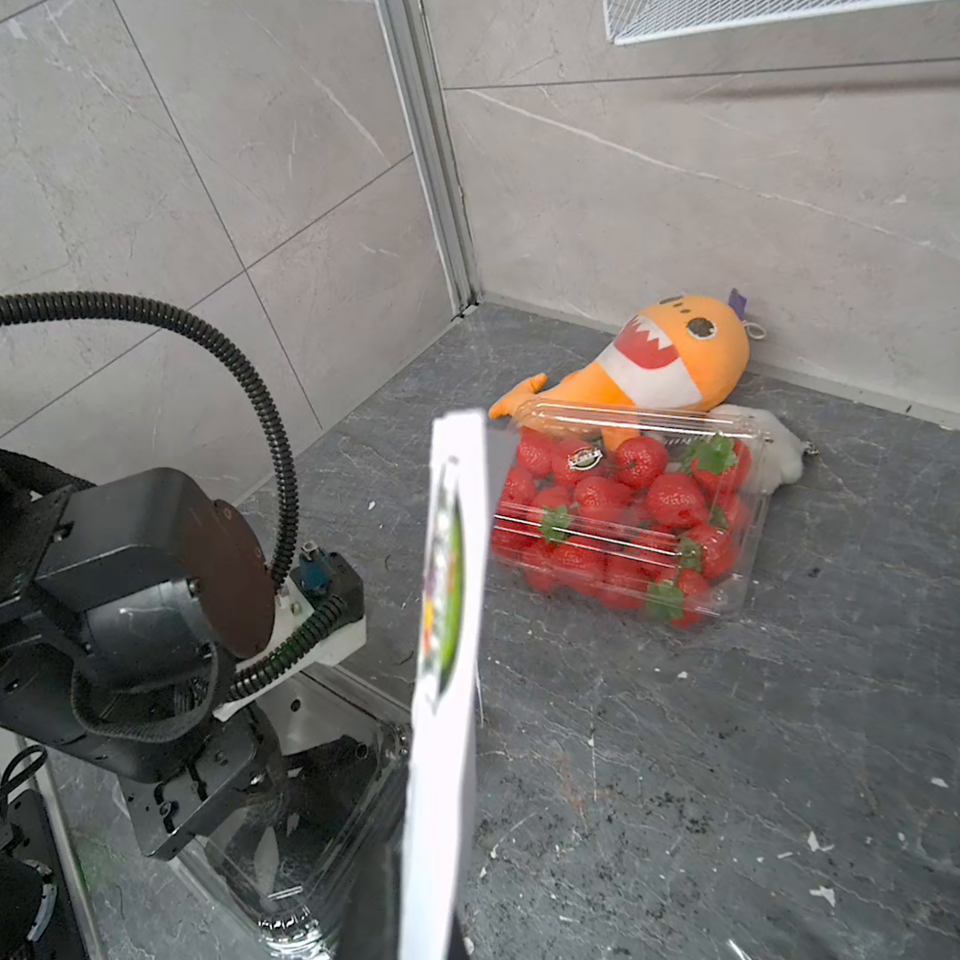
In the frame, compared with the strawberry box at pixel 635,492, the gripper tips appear lower.
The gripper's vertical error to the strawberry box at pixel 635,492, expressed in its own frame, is 9.2 cm down.
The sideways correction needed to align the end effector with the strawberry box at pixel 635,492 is 16.8 cm right.
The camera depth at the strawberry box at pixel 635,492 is 45.7 cm.
